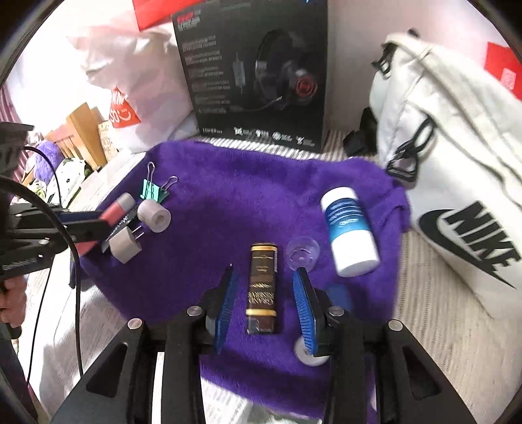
> Hey, how wide's the dark gold-trimmed tube? Say it as you would aloud.
Two centimetres
> How far from the camera would you say the blue-and-white bottle is? Say it as you would aloud.
Fifteen centimetres
> The dark gold-trimmed tube located at (262, 287) is how far from the blue-and-white bottle located at (349, 235)? Say it as you would aloud.
Eight centimetres
> How far does the dark gold-trimmed tube lie from the point of view of this shot? Say it as you would aloud.
Fifteen centimetres
